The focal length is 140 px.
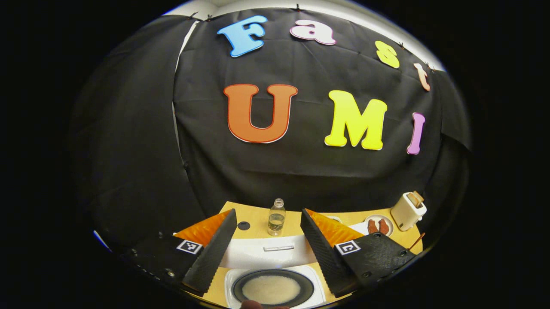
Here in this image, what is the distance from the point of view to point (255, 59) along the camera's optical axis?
1.490 ft

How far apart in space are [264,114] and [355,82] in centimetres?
45.5

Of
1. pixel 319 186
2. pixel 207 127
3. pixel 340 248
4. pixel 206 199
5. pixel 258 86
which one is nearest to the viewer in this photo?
pixel 340 248

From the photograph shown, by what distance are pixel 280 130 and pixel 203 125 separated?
359 mm

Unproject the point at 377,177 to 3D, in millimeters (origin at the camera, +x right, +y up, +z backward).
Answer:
(577, -131, -608)

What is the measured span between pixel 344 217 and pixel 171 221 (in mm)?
899

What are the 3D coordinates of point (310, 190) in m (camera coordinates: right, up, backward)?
(0.180, -0.192, -0.653)

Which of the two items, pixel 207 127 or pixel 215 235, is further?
pixel 207 127

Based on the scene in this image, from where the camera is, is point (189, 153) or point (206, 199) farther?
point (206, 199)

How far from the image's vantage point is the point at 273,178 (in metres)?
0.642

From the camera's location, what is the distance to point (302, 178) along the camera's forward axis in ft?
2.074

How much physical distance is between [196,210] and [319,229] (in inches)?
33.02

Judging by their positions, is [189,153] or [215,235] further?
[189,153]

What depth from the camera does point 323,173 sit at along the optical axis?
0.617 metres

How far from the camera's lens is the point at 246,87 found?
0.503m

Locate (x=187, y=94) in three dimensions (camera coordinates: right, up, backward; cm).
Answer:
(-41.5, 33.9, -49.3)

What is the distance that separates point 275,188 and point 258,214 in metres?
0.173

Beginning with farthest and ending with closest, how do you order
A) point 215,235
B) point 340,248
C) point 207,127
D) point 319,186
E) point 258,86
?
point 319,186 → point 207,127 → point 258,86 → point 215,235 → point 340,248

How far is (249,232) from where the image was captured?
46.7 centimetres

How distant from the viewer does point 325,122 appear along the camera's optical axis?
1.784ft

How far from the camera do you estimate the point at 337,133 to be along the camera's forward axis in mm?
555

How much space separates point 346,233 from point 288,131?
0.516 m

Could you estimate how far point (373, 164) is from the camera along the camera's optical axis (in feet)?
1.937
